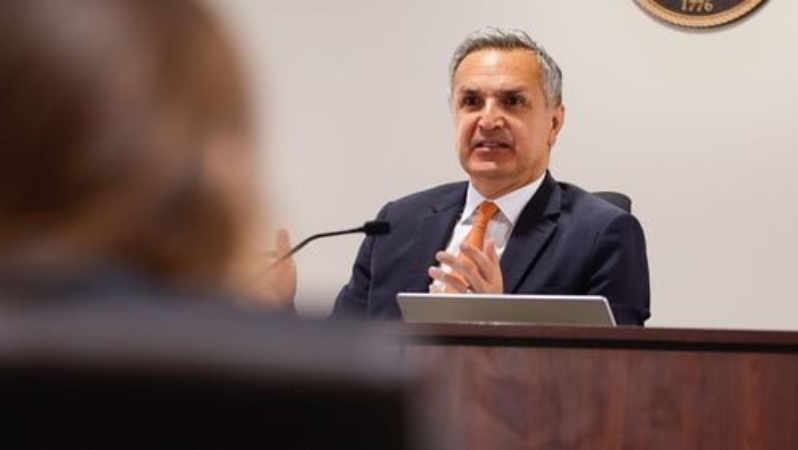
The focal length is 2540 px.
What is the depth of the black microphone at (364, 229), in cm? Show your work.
Edge pixels: (276, 259), (390, 227)
True size across the line of sight ≈ 24.7 cm
Size in pixels = √((390 - 276)² + (259 - 227)²) = 118 px
Depth = focal length · true size / size in pixels = 2540 · 24.7 / 118 = 531.7 cm
